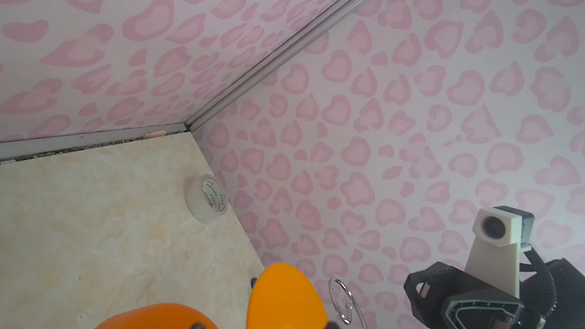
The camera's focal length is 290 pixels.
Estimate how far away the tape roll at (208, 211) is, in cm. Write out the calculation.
Actual span: about 9.2 cm
Opposite edges: (194, 180), (216, 218)
Span in pixels = sqrt((216 - 194)^2 + (218 - 180)^2) = 44 px
Distance = focal length * actual span / span in pixels = 290 * 9.2 / 44 = 60.6 cm
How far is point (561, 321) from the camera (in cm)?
29.7
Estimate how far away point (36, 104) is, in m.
0.38
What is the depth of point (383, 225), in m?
0.76
